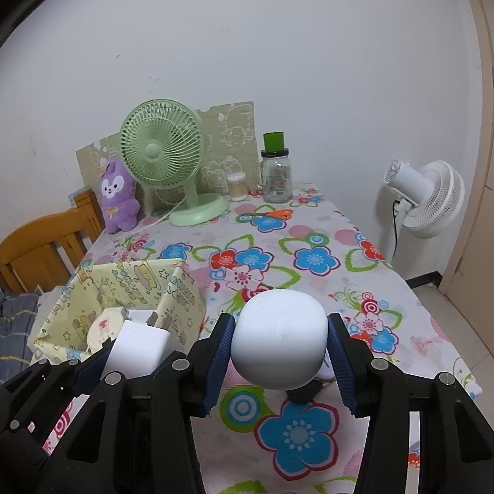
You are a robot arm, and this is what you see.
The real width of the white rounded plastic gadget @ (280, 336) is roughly 4.4 centimeters.
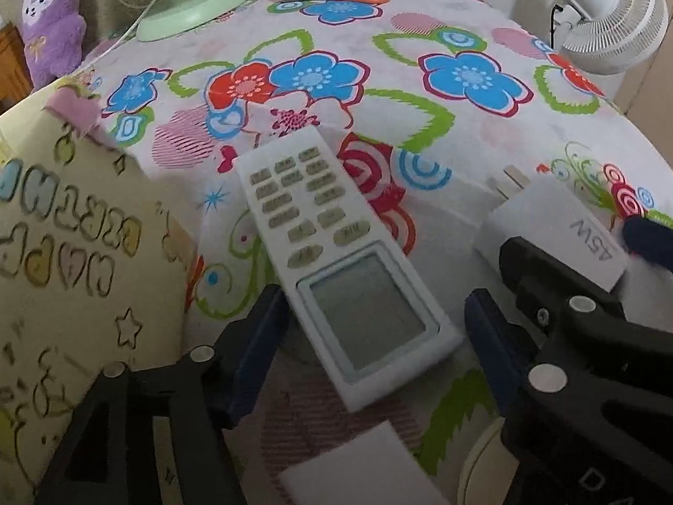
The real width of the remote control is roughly 4.2 centimeters.
